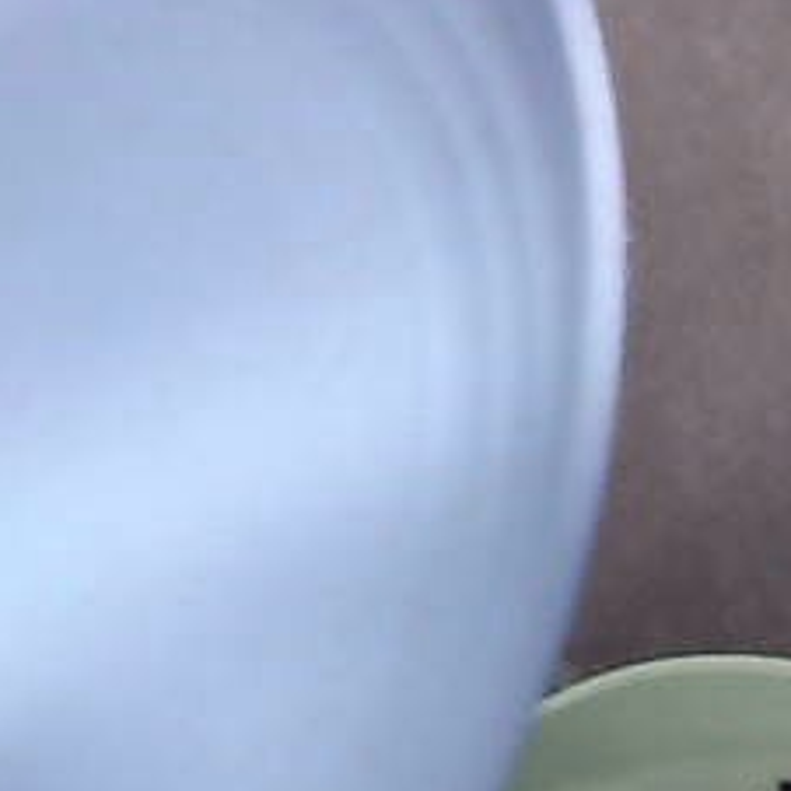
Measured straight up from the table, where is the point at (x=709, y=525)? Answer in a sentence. Its height is 0.000 m.
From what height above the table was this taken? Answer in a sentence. It's 0.330 m up.
